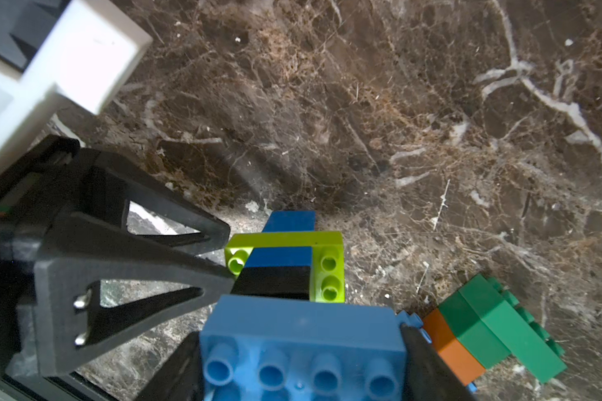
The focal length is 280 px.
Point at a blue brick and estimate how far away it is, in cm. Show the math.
Location: (305, 364)
Edge pixels: (203, 359), (403, 377)
Apparent size = √((403 - 203)² + (377 - 359)²) = 201 px
Actual size ≈ 6.0 cm
Distance from the camera = focal length × actual size / apparent size = 280 × 6.0 / 201 = 8.4 cm
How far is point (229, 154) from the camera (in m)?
0.20
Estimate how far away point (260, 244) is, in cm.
14.7
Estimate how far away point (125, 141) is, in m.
0.20
